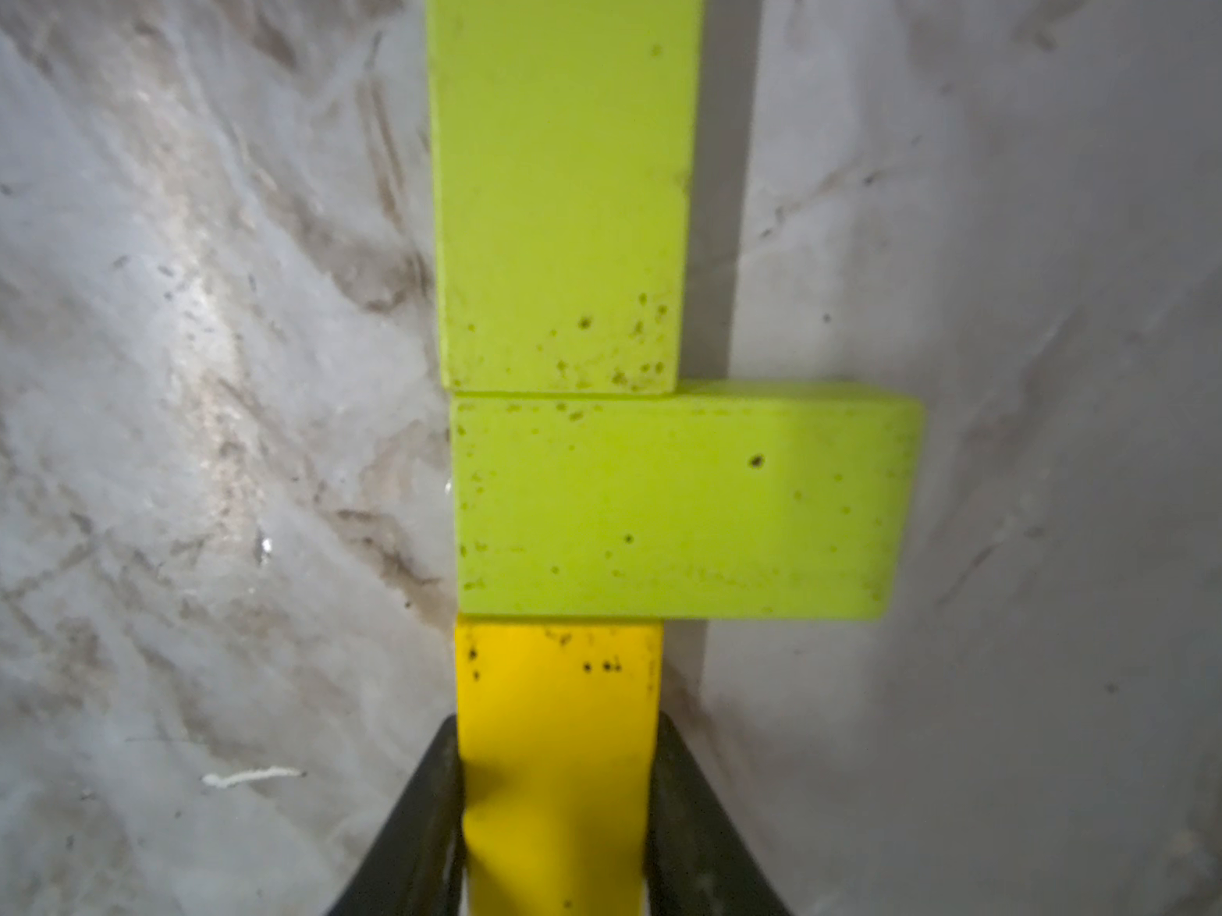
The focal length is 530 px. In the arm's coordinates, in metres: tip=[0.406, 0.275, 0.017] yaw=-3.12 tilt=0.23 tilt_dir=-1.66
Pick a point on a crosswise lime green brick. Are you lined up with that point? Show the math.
Crosswise lime green brick: at (561, 62)
Where the gripper would land: (561, 743)
Offset right in the image: about -0.001 m
Offset up in the image: about 0.095 m
Image right, in the arm's axes = (cos(yaw), sin(yaw)) = (cos(-3.12), sin(-3.12)) = (-1.000, -0.022)
Image up, in the arm's axes = (-sin(yaw), cos(yaw)) = (0.022, -1.000)
Move = offset right * image right + offset up * image up = -0.001 * (-1.000, -0.022) + 0.095 * (0.022, -1.000) = (0.003, -0.095) m
Goal = tip + move = (0.406, 0.275) + (0.003, -0.095) = (0.409, 0.180) m
Length of the move = sqrt(0.003^2 + (-0.095)^2) = 0.095 m
Lined up (within 0.02 m)? 0.095 >= 0.02, so no
